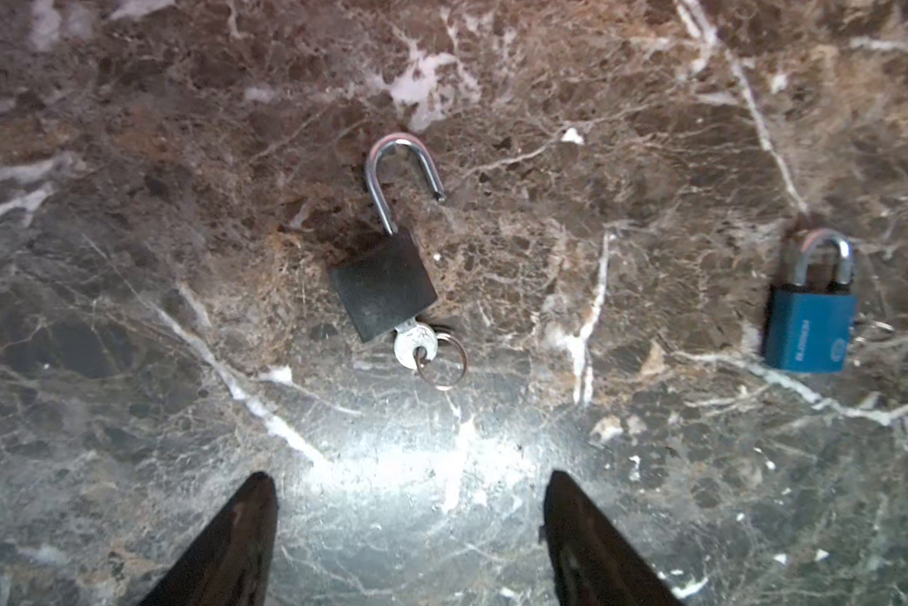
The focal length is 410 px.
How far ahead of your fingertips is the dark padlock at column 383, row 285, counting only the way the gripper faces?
Estimated 0.064 meters.
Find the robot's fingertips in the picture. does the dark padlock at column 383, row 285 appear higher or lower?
The dark padlock at column 383, row 285 is higher in the picture.
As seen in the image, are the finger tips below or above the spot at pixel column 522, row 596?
The finger tips appear above the spot at pixel column 522, row 596 in the image.
